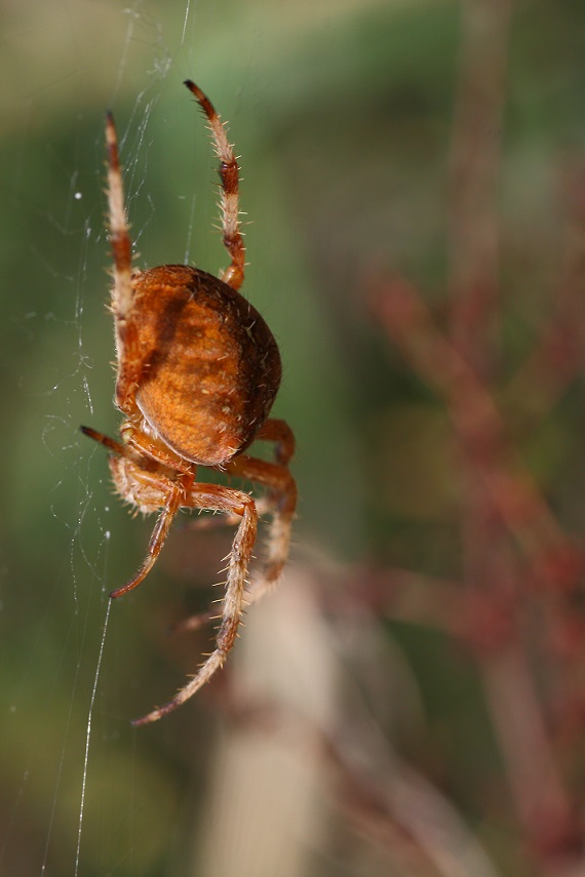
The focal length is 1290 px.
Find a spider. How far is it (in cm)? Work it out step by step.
Position in the image: (194, 403)
Edges: (189, 80), (220, 665)
Size in the image = √((220 - 189)² + (665 - 80)²) = 586 px
Physical size ≈ 3.8 cm
Distance from the camera = focal length × physical size / size in the image = 1290 × 3.8 / 586 = 8.4 cm
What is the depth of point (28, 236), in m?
0.119
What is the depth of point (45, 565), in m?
0.120
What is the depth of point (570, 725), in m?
0.113
